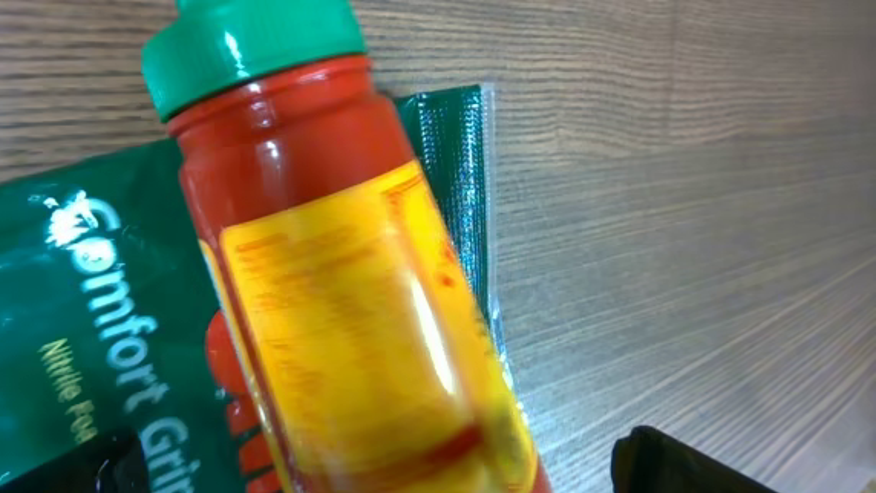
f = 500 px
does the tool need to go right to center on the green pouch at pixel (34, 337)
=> No.
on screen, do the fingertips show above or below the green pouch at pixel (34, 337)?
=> Below.
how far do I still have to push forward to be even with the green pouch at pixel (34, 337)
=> 9 millimeters.
